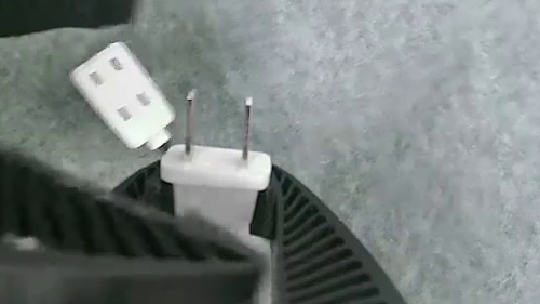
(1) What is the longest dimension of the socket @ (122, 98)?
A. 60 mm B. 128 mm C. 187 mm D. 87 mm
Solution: A
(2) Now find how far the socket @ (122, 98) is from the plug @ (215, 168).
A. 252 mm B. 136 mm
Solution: B
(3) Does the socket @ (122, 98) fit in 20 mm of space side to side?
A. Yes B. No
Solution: B
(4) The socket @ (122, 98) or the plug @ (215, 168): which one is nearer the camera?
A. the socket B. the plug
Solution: B
